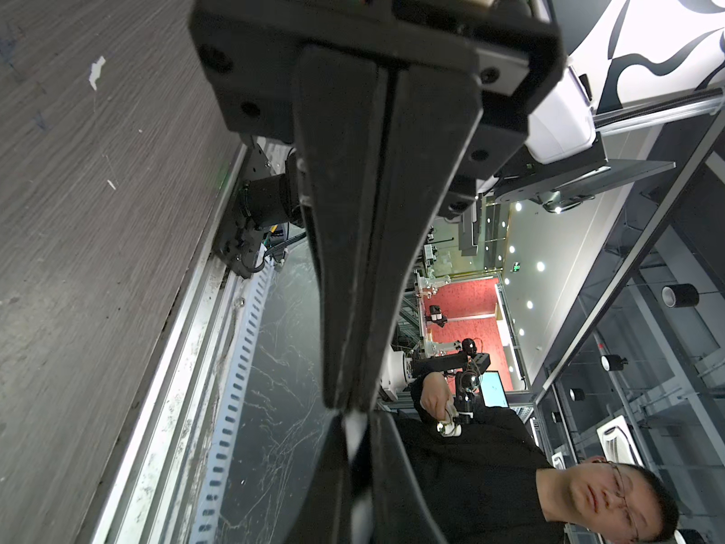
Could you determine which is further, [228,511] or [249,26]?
[228,511]

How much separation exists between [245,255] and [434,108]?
1.206ft

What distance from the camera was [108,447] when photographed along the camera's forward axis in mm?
223

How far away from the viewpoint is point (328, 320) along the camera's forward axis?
0.08m

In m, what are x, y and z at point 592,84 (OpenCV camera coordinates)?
(0.463, -0.354, 0.611)

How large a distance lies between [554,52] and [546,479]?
1162mm

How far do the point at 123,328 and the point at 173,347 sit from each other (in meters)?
0.05

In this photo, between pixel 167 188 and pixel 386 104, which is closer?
pixel 386 104

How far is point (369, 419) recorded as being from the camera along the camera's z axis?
0.287ft

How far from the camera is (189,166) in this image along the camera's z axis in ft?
1.09

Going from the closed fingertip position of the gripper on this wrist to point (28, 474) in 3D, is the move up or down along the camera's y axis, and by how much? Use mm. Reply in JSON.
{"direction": "down", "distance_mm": 65}

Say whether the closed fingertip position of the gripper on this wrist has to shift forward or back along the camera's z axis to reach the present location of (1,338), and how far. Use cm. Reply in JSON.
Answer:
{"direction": "forward", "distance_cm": 7.7}

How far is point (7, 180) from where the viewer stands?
0.18m

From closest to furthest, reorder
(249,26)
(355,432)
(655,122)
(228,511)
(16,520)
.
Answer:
(249,26) → (355,432) → (16,520) → (228,511) → (655,122)

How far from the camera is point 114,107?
0.26 meters

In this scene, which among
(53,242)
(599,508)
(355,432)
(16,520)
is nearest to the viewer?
(355,432)

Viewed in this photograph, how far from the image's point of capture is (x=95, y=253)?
0.23 metres

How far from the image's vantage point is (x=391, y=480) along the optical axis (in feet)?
0.22

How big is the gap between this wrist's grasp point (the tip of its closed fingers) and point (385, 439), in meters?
0.02

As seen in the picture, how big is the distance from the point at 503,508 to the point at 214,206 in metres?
1.07

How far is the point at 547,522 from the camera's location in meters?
0.89

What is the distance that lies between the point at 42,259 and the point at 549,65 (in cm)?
29.0

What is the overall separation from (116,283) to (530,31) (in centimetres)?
30.0

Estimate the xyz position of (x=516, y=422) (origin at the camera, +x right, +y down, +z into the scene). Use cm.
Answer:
(52.2, 48.0, 106.5)

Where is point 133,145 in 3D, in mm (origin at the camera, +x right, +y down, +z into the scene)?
(-210, -109, 269)

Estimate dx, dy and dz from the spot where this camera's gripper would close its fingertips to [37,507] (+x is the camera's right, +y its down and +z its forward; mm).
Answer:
(-193, 85, 85)

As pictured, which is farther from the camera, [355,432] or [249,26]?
[355,432]
